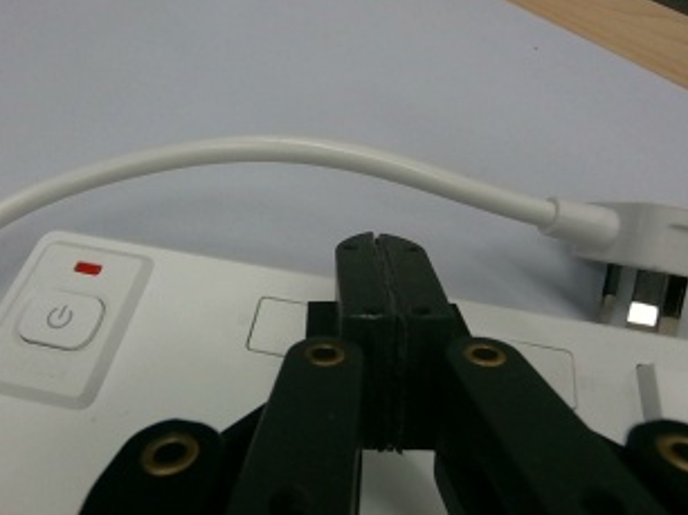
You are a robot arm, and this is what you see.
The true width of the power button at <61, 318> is 1.8 cm.
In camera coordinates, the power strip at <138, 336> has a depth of 11.2 cm.
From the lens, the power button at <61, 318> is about 11.3 cm away.
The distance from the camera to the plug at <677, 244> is 11.7 cm.
